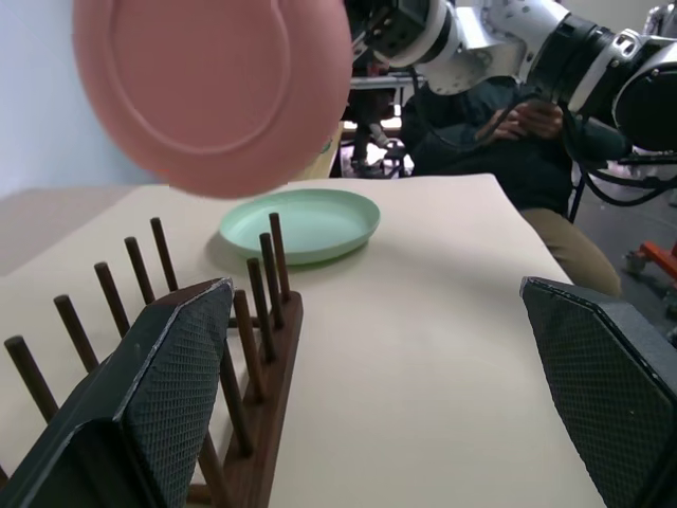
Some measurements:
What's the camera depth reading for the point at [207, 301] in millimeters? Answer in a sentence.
Looking through the camera, the point at [207, 301] is about 89 mm away.
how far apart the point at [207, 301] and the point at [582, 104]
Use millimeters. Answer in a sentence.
The point at [207, 301] and the point at [582, 104] are 349 mm apart.
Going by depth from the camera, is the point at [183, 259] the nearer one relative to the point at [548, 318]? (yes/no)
no
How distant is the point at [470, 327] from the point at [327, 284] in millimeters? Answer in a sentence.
A string stretched from the point at [327, 284] to the point at [470, 327] would measure 140 mm.
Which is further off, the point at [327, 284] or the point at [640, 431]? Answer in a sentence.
Of the point at [327, 284] and the point at [640, 431], the more remote from the camera is the point at [327, 284].
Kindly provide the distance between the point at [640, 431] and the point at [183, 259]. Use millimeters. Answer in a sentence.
As the crow flies, the point at [640, 431] to the point at [183, 259] is 460 mm.
